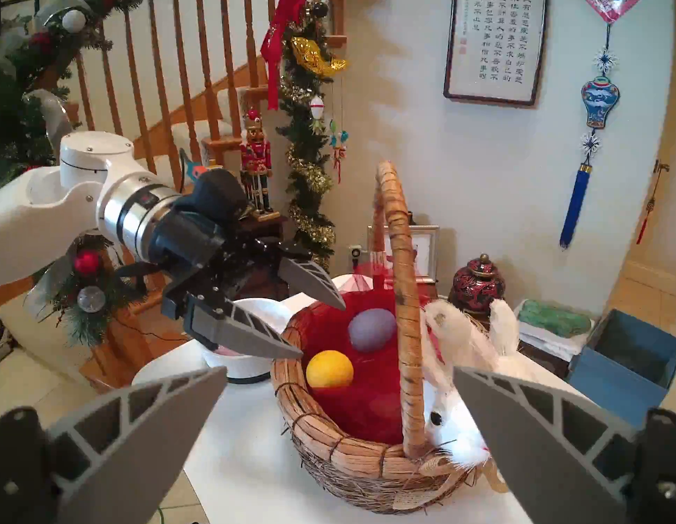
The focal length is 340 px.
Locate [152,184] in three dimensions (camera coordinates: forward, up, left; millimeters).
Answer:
(314, 75, 177)

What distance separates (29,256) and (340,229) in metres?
1.496

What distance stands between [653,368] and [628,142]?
0.924 m

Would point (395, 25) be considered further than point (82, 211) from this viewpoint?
Yes

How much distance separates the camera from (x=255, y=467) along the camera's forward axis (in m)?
0.334

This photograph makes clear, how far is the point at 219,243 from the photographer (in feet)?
0.903

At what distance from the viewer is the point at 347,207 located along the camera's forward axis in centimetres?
169.6

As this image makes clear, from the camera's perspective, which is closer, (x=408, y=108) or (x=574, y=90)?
(x=574, y=90)

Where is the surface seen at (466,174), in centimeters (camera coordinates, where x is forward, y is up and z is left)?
(144.2, 38.0, -55.0)

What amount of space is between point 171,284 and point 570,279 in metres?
1.553

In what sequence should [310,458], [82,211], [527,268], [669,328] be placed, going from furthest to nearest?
[669,328], [527,268], [82,211], [310,458]

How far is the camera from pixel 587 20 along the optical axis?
3.199 feet

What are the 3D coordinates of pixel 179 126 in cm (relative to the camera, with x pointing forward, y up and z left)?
(131.3, 54.6, 63.0)

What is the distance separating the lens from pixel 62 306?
0.912 meters

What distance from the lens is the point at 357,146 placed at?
1550 mm

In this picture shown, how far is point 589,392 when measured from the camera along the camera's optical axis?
1111 mm

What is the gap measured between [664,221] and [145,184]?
282.3cm

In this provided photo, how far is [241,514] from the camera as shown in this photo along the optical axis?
0.289 meters

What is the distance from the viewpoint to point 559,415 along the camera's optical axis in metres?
0.067

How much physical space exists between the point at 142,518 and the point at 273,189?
1.326 meters

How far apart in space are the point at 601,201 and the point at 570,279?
345 mm

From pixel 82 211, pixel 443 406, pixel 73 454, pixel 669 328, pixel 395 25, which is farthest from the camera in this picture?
pixel 669 328

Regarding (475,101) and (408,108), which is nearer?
(475,101)
